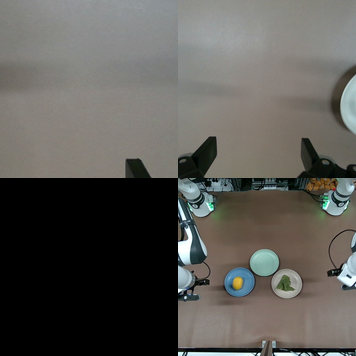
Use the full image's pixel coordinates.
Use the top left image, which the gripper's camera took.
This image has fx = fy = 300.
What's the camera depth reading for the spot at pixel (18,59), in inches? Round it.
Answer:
13 in.
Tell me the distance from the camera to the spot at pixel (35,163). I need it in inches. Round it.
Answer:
15 in.
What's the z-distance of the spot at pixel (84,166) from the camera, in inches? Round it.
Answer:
15 in.
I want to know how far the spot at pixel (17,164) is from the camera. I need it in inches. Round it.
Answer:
14 in.
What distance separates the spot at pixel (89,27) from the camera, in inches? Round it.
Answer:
13 in.
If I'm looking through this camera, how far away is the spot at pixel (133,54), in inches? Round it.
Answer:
14 in.
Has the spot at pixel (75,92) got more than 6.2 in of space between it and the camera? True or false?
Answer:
True.
